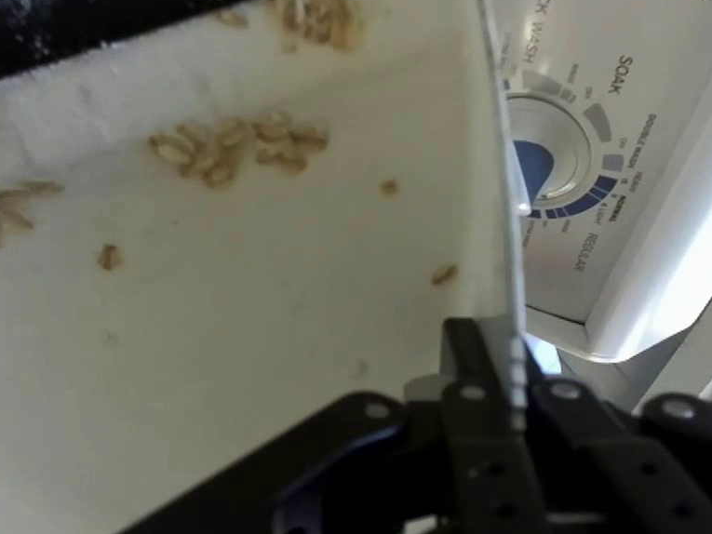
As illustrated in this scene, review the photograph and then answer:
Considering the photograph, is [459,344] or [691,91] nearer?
[459,344]

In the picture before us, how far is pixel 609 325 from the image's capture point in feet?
1.37

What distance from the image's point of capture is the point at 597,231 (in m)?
0.39

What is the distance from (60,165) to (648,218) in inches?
11.31

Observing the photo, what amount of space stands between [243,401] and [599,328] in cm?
28.2

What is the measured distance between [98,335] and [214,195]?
2.27 inches

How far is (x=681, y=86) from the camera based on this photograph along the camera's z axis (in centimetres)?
30.7

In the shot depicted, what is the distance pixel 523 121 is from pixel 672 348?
461 millimetres

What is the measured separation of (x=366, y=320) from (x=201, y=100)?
0.262ft

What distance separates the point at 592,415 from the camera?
0.12m

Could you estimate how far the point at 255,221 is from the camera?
0.20 m

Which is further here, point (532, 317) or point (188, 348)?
point (532, 317)

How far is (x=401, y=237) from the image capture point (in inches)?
7.81

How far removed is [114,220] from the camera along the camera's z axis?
20.6cm

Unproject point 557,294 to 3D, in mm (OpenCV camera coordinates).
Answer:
(127, 17, 431)

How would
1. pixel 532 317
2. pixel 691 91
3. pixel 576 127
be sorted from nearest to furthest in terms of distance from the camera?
pixel 691 91
pixel 576 127
pixel 532 317

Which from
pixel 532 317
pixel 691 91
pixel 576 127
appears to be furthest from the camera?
pixel 532 317

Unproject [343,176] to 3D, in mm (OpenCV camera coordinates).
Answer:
(-4, -26, 200)

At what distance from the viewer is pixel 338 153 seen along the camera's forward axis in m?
0.20

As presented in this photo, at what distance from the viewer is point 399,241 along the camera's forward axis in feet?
0.65

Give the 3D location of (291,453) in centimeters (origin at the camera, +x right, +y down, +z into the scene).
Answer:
(-1.0, 2.9, 10.6)

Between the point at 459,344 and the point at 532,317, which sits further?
the point at 532,317

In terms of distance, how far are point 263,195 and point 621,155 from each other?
8.53 inches
